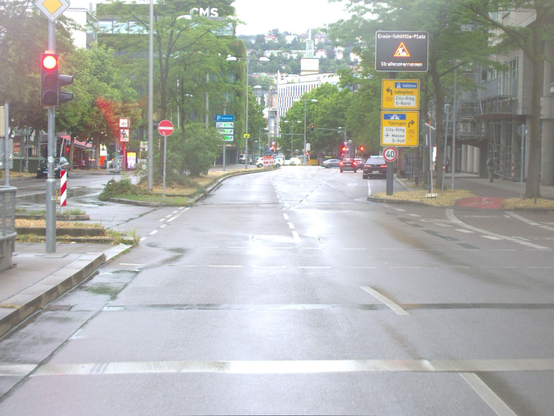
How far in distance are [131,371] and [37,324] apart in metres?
3.42

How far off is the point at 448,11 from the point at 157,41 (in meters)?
15.3

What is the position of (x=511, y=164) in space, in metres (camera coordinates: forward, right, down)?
(79.90, 15.79, -2.88)

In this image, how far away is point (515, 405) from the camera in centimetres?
769

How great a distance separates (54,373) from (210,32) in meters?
46.1

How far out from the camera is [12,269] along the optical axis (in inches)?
608

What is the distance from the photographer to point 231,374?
8.84 metres

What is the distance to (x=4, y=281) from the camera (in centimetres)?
1404

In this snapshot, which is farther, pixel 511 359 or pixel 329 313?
pixel 329 313

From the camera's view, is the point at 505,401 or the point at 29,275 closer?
the point at 505,401

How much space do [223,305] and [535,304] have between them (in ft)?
11.6

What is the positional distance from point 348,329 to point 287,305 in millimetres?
2054

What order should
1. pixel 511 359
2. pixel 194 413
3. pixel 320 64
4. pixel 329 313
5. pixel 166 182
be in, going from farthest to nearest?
1. pixel 166 182
2. pixel 320 64
3. pixel 329 313
4. pixel 511 359
5. pixel 194 413

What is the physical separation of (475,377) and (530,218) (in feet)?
87.7

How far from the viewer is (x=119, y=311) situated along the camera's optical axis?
12886 millimetres

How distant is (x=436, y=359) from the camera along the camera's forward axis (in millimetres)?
9491

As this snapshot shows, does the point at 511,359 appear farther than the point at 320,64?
No

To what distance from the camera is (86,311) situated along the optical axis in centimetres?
1281

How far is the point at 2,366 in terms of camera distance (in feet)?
30.3

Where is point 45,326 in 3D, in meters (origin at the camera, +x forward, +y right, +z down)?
(11.53, -2.25, 1.15)

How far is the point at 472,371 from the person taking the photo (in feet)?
29.4

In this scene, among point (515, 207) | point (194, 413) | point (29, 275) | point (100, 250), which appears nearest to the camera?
point (194, 413)

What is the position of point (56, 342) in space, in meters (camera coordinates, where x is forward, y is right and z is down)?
(10.78, -2.00, 1.22)
